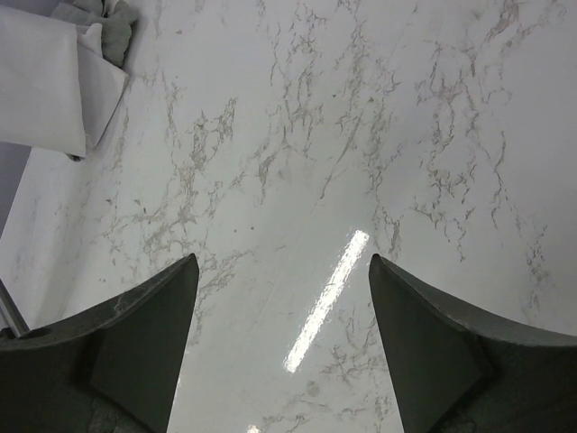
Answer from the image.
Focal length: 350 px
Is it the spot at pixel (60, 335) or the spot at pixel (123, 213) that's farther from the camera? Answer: spot at pixel (123, 213)
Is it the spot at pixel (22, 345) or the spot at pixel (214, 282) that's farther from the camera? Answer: spot at pixel (214, 282)
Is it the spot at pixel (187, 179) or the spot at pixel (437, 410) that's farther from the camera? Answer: spot at pixel (187, 179)
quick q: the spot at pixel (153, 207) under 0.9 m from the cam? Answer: yep
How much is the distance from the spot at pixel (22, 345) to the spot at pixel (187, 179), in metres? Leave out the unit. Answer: 0.37
